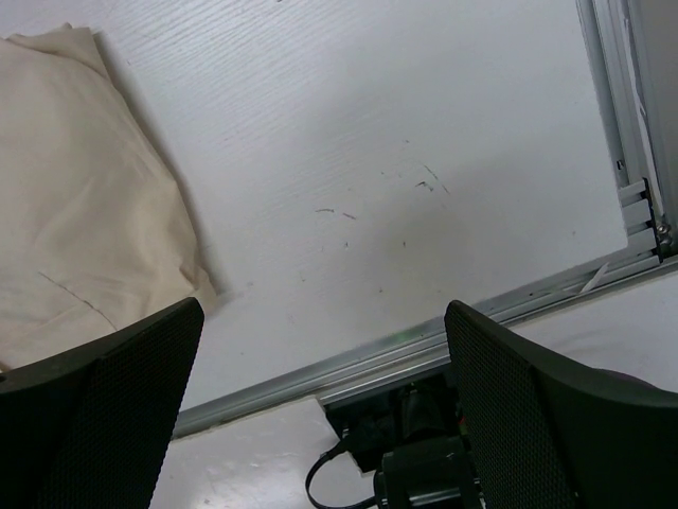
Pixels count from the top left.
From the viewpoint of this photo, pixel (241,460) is 481 millimetres away.
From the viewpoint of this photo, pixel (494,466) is 103 millimetres away.
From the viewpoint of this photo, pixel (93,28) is 308 millimetres away.
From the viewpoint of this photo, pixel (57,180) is 334 millimetres away.
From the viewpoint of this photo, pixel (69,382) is 77 millimetres away.
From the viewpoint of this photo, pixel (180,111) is 330 millimetres away.
